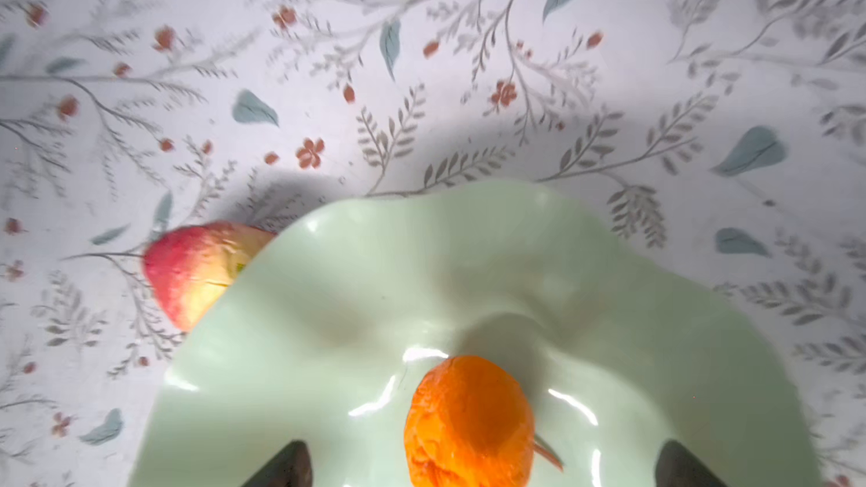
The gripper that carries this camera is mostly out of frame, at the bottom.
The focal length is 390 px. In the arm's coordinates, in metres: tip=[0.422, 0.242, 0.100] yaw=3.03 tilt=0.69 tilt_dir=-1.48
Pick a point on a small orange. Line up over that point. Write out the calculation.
Small orange: pixel (473, 446)
Spot straight below the gripper: (501, 427)
Gap right in the picture: about -0.008 m
Gap up in the picture: about -0.005 m
Picture right, in the arm's axes = (cos(yaw), sin(yaw)) = (cos(3.03), sin(3.03)) = (-0.994, 0.111)
Picture up, in the arm's axes = (-sin(yaw), cos(yaw)) = (-0.111, -0.994)
Move = gap right * picture right + gap up * picture up = -0.008 * (-0.994, 0.111) + (-0.005) * (-0.111, -0.994) = (0.009, 0.004) m
New position = tip + move = (0.422, 0.242) + (0.009, 0.004) = (0.431, 0.246) m
Length of the move = sqrt(0.009^2 + 0.004^2) = 0.010 m
Already lined up (within 0.02 m)? 0.010 < 0.02, so yes
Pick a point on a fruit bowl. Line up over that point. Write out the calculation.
Fruit bowl: pixel (488, 270)
Spot straight below the gripper: (501, 427)
Gap right in the picture: about -0.005 m
Gap up in the picture: about 0.051 m
Picture right, in the arm's axes = (cos(yaw), sin(yaw)) = (cos(3.03), sin(3.03)) = (-0.994, 0.111)
Picture up, in the arm's axes = (-sin(yaw), cos(yaw)) = (-0.111, -0.994)
Move = gap right * picture right + gap up * picture up = -0.005 * (-0.994, 0.111) + 0.051 * (-0.111, -0.994) = (-0.001, -0.051) m
New position = tip + move = (0.422, 0.242) + (-0.001, -0.051) = (0.421, 0.191) m
Length of the move = sqrt((-0.001)^2 + (-0.051)^2) = 0.051 m
Already lined up (within 0.02 m)? 0.051 >= 0.02, so no
